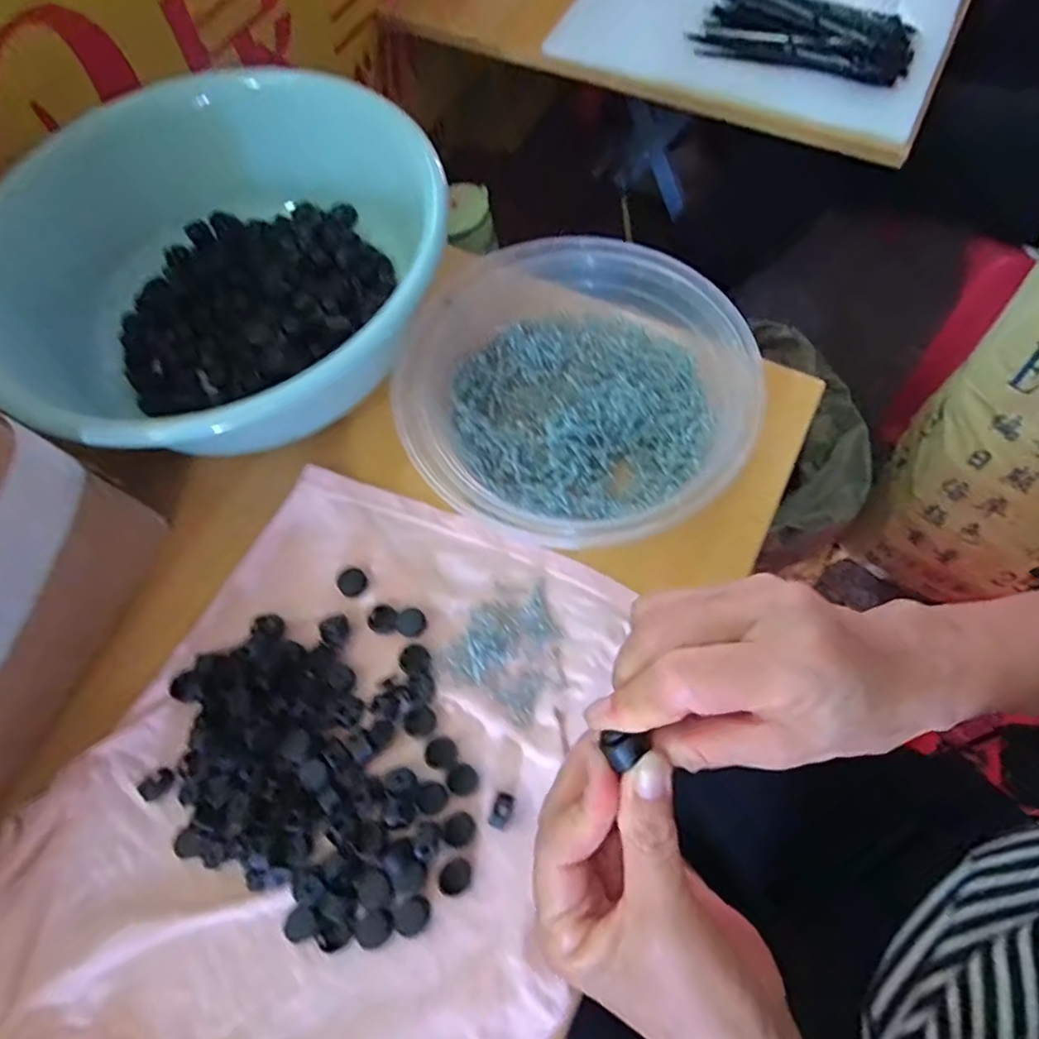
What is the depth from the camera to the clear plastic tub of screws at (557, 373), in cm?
41.3
